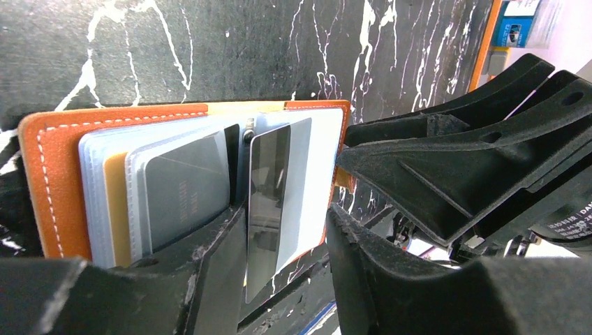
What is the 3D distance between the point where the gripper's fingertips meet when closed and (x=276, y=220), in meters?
0.010

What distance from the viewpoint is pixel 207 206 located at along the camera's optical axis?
0.117 meters

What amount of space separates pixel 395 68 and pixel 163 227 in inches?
8.86

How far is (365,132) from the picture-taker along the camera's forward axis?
0.676 feet

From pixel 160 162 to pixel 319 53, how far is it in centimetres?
11.1

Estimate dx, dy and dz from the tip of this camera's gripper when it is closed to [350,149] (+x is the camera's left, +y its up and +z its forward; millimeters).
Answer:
(-38, 30, 29)

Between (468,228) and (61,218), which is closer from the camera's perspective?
(61,218)

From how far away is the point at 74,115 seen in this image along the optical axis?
8.2 centimetres

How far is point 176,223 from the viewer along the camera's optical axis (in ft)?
0.337

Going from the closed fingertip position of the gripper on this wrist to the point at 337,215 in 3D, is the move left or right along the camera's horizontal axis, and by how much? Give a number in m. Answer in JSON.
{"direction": "right", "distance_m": 0.021}

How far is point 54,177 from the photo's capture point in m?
0.082

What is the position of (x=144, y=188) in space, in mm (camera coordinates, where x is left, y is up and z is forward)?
(43, -5, 88)

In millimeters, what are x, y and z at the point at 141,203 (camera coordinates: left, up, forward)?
(44, -10, 89)

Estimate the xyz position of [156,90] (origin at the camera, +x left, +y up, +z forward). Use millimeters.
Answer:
(45, 27, 101)

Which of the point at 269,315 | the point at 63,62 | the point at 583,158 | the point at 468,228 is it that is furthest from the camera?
the point at 269,315

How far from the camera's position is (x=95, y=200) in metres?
0.086

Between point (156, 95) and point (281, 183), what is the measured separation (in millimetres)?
69

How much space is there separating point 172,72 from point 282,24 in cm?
5.9

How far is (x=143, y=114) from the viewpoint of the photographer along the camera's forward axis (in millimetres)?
98

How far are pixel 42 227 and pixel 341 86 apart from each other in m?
0.166

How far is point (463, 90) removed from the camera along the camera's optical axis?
19.27 inches

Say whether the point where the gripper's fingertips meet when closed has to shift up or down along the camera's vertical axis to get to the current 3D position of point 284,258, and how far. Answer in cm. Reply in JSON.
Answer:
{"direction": "down", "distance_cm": 3.3}

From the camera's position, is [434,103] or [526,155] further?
[434,103]

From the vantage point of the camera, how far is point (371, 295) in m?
0.067

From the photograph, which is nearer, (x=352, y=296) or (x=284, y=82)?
(x=352, y=296)

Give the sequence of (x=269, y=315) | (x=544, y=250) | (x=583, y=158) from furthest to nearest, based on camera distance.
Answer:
1. (x=544, y=250)
2. (x=269, y=315)
3. (x=583, y=158)

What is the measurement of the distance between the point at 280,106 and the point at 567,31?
0.493m
